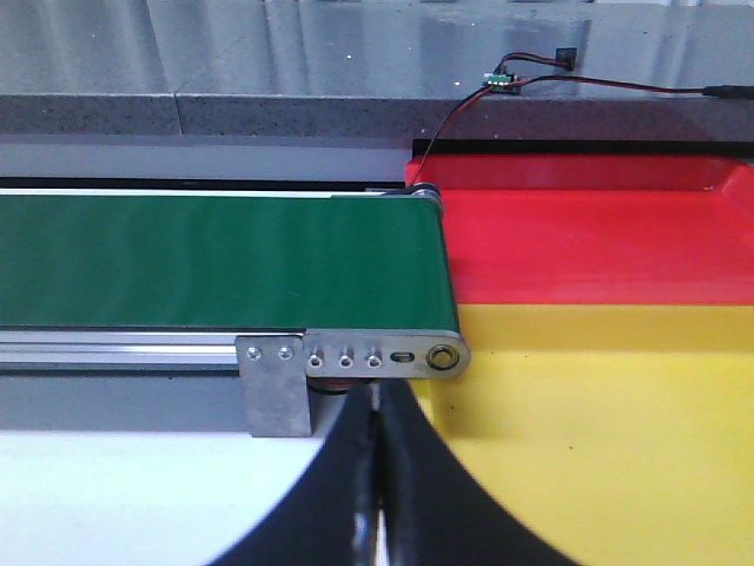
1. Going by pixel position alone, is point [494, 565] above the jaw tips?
No.
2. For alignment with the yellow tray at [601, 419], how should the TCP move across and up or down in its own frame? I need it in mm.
The alignment correction needed for the yellow tray at [601, 419] in the tool frame is 122mm to the right and 121mm down.
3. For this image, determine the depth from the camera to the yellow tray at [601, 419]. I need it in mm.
The image puts the yellow tray at [601, 419] at a depth of 324mm.
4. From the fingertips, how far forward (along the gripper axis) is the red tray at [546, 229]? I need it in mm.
The along-axis distance from the fingertips to the red tray at [546, 229] works out to 396mm.
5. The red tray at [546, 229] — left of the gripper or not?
No.
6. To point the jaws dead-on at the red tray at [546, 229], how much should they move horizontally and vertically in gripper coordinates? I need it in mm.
In the gripper's own frame, pointing the fingers straight at the red tray at [546, 229] calls for a shift of 146mm to the right and 76mm down.
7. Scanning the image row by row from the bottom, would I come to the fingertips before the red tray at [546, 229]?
Yes.
